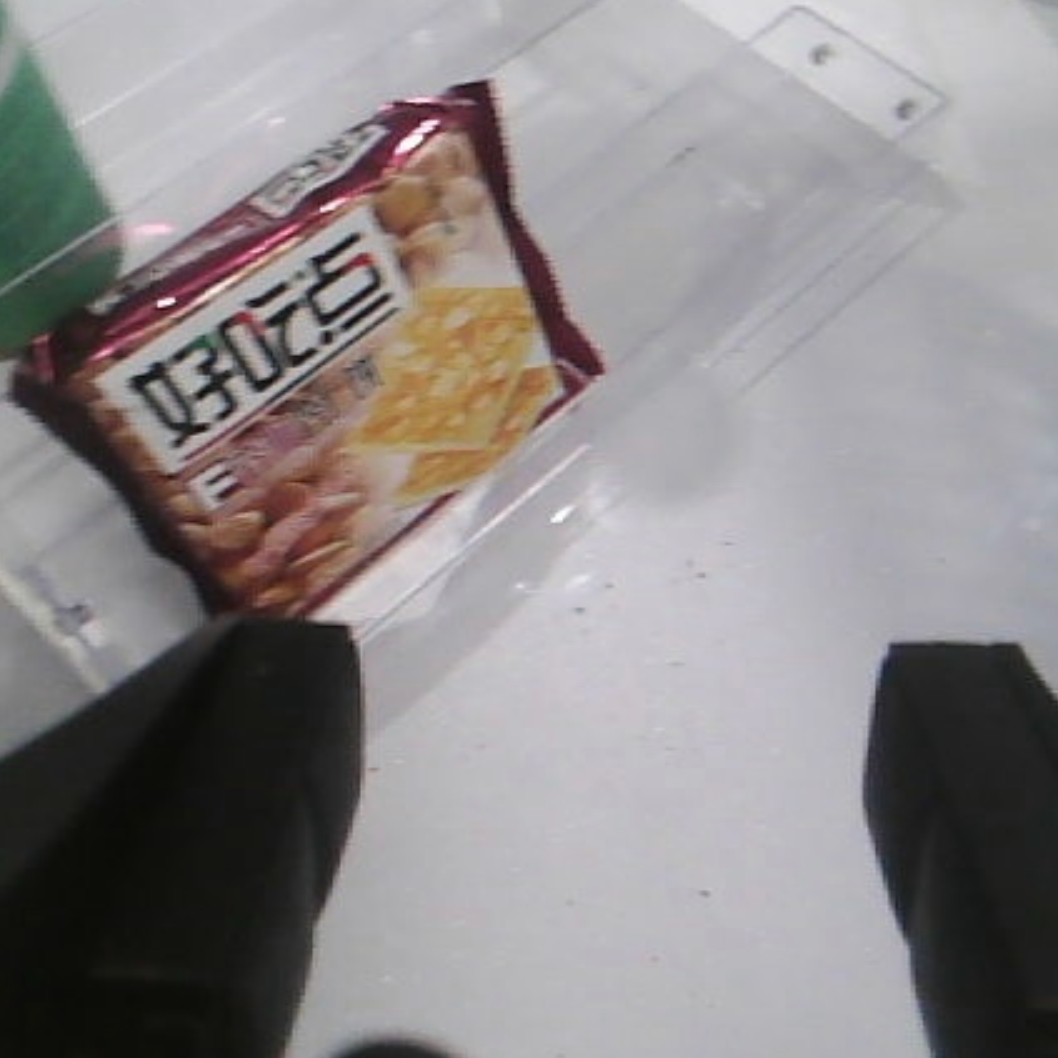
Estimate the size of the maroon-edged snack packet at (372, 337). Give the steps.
Physical span ≈ 13.7 cm
Edges: (132, 504), (526, 230)
Span in the image = sqrt((526 - 132)^2 + (504 - 230)^2) = 480 px
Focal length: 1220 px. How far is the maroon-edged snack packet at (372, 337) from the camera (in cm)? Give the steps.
Distance from the camera = focal length * physical span / span in the image = 1220 * 13.7 / 480 = 34.8 cm
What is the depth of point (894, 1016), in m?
0.329
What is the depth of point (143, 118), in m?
0.519
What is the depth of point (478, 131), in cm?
34.5
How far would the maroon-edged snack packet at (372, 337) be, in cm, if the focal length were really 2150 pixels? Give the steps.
Distance from the camera = focal length * physical span / span in the image = 2150 * 13.7 / 480 = 61.4 cm
